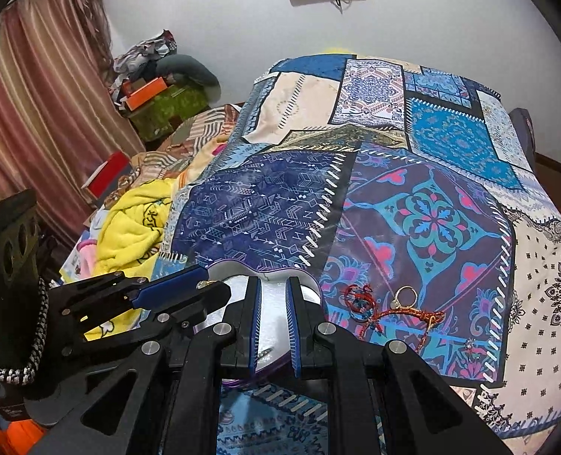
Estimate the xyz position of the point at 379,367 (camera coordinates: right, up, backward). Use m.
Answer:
(0.035, -0.048, -0.063)

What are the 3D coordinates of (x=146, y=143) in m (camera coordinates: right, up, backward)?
(-1.027, 0.655, -1.484)

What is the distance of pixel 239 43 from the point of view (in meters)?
1.110

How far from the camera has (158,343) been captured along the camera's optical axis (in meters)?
0.065

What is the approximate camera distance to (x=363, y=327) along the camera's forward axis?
0.528 ft

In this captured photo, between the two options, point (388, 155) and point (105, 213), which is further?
point (105, 213)

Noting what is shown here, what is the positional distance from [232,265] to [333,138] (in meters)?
0.263

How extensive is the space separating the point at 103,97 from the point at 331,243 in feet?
6.274

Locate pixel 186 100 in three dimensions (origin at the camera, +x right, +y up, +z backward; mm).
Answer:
(-638, 886, -1327)

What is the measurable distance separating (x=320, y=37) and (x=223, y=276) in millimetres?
1390

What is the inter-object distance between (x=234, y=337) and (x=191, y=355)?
0.017 metres

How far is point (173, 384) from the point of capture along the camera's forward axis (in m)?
0.061

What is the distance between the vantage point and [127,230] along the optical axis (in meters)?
0.407

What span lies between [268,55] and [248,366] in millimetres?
1561

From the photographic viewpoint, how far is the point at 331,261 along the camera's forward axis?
0.200m

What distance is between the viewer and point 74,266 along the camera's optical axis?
2.014 feet

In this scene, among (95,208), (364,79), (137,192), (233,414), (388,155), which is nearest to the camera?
(233,414)

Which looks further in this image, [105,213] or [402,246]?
[105,213]

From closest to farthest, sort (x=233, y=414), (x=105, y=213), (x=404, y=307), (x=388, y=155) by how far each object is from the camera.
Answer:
(x=233, y=414)
(x=404, y=307)
(x=388, y=155)
(x=105, y=213)

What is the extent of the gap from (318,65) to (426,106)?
1.046 ft

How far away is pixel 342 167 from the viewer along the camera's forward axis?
23.9cm

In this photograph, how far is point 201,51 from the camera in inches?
47.21

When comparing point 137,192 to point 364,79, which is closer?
point 137,192
